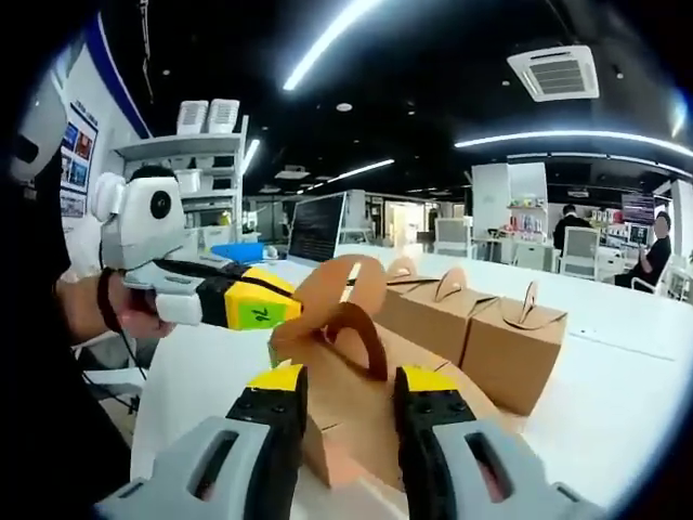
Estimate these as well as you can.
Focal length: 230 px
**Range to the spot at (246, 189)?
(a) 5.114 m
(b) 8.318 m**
(a) 5.114 m

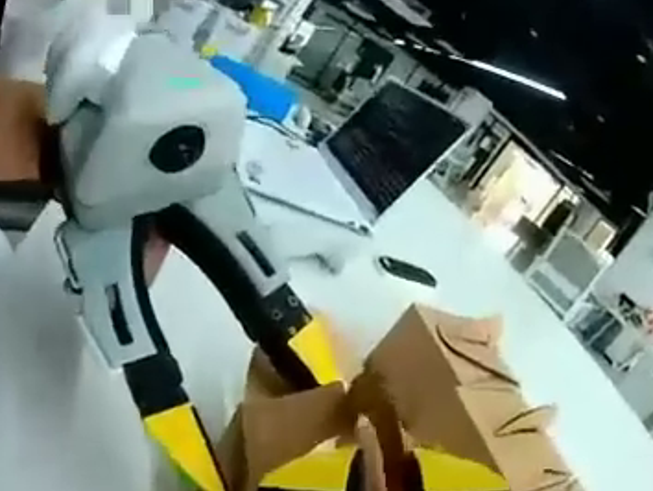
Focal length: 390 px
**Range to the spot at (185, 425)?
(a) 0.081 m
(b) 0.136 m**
(b) 0.136 m

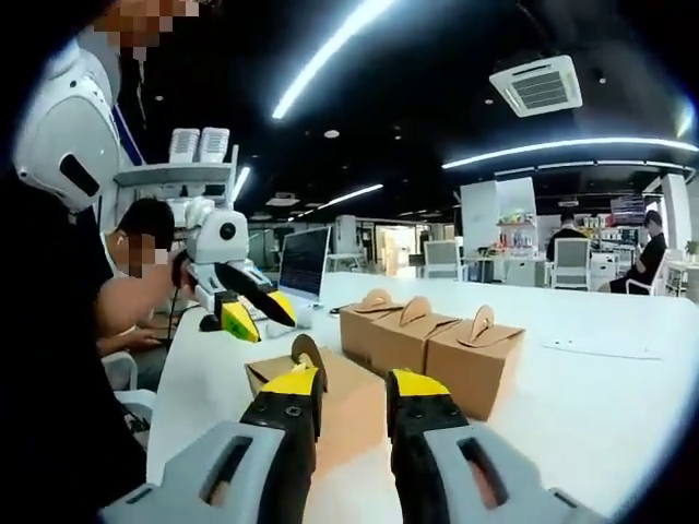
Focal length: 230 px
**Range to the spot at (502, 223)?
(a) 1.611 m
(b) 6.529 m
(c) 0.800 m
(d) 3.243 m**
(d) 3.243 m

